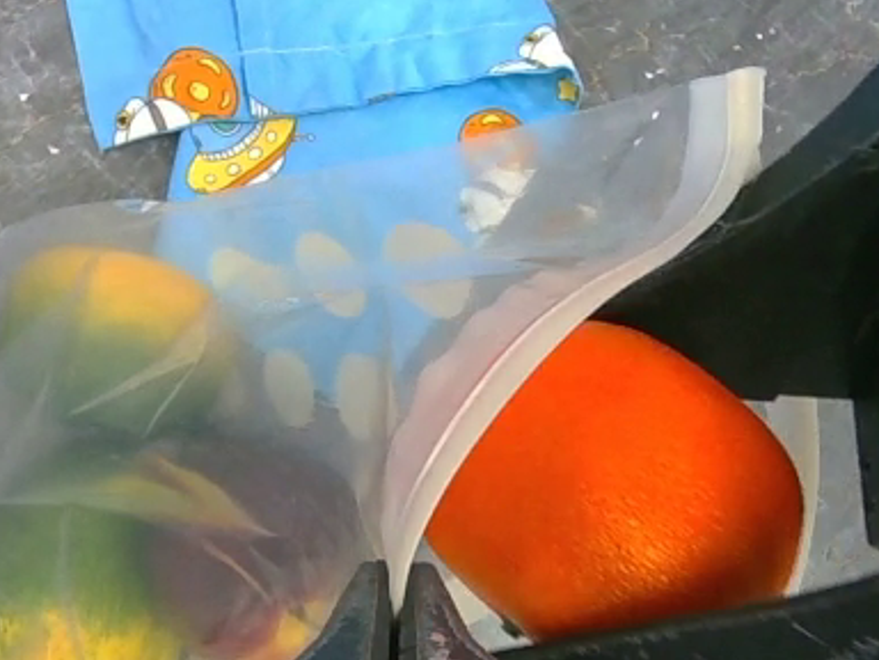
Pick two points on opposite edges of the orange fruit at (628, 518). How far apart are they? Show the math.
Physical size ≈ 5.4 cm
Opposite edges: (534, 636), (729, 392)
Size in pixels = √((729 − 534)² + (636 − 392)²) = 312 px
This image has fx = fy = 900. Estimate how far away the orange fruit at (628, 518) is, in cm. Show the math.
Distance from the camera = focal length × physical size / size in pixels = 900 × 5.4 / 312 = 15.6 cm
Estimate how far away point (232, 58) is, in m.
0.36
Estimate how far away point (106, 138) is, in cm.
35.1
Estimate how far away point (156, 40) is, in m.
0.35
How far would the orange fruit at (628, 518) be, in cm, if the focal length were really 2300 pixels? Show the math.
Distance from the camera = focal length × physical size / size in pixels = 2300 × 5.4 / 312 = 39.8 cm
